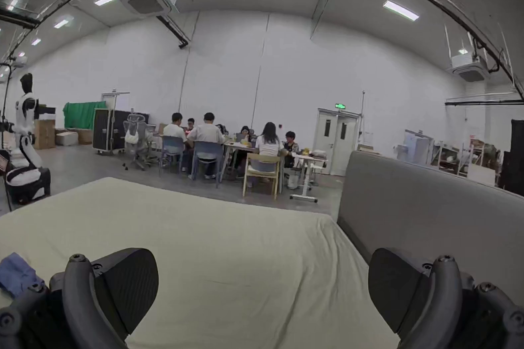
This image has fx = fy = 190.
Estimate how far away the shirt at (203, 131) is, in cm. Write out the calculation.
Real span ~ 56.2 cm
Edges: (191, 130), (223, 134)
Apparent span = sqrt((223 - 191)**2 + (134 - 130)**2) = 32 px
Depth = focal length * real span / apparent span = 190 * 56.2 / 32 = 333.7 cm
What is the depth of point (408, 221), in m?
0.55
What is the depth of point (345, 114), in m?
5.90
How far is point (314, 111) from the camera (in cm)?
587.8
